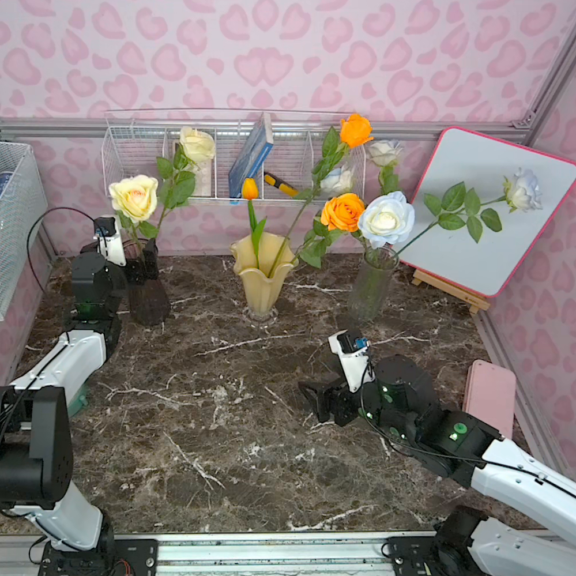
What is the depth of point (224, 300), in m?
1.130
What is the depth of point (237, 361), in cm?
101.3
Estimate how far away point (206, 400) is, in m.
0.949
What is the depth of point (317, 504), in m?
0.811
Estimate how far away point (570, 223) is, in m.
0.900
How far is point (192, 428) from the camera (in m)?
0.908
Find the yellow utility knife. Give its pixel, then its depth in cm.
(273, 179), 99.8 cm
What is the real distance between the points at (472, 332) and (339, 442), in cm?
45.5
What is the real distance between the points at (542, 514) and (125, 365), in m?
0.804
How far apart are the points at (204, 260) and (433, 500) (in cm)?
78.4
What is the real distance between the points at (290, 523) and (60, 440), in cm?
50.3
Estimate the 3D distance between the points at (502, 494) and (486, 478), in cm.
2.6
